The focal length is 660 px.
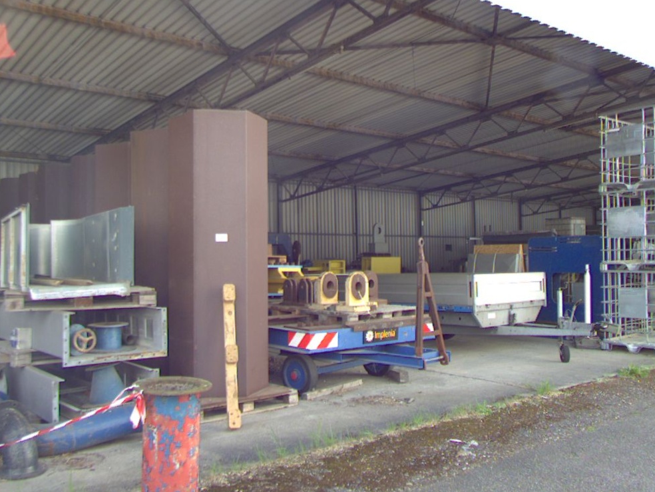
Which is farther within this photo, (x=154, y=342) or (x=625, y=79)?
(x=625, y=79)

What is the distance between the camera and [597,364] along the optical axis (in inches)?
342

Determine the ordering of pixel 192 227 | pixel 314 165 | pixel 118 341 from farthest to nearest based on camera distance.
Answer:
1. pixel 314 165
2. pixel 192 227
3. pixel 118 341

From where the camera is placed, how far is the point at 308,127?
17.5m

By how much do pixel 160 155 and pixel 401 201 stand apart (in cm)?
2125

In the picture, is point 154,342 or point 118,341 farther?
point 154,342

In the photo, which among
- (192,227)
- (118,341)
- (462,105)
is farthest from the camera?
(462,105)

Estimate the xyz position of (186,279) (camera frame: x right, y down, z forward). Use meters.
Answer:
(-1.29, 0.29, 5.94)

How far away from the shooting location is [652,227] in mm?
10887

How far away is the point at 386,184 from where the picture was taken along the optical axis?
2664 cm

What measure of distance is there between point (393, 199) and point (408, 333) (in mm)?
20039

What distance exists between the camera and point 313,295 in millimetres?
7591

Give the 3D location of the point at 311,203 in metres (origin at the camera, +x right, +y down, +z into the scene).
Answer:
(-0.60, -1.48, 24.11)

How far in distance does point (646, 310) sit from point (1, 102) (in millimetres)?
12461

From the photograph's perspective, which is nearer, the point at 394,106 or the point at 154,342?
the point at 154,342

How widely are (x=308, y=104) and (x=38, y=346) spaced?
10959 millimetres

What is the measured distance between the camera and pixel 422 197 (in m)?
28.0

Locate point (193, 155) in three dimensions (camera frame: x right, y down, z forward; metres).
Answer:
(-1.21, -0.79, 5.88)

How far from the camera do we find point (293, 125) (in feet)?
56.0

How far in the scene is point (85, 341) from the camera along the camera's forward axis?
526 centimetres

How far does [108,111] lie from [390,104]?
6656 millimetres

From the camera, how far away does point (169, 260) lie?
6273 mm

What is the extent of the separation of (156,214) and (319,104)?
950 centimetres
